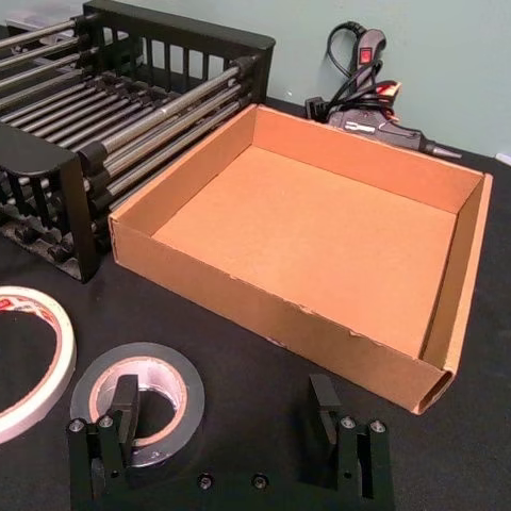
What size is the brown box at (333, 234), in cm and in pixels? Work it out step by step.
Physical size ~ 20.3 cm
Edges: (180, 158), (470, 303)
Size in the image = sqrt((470 - 180)**2 + (303 - 158)**2) = 324 px
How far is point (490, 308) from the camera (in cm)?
26.6
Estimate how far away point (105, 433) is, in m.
0.151
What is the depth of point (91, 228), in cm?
24.9
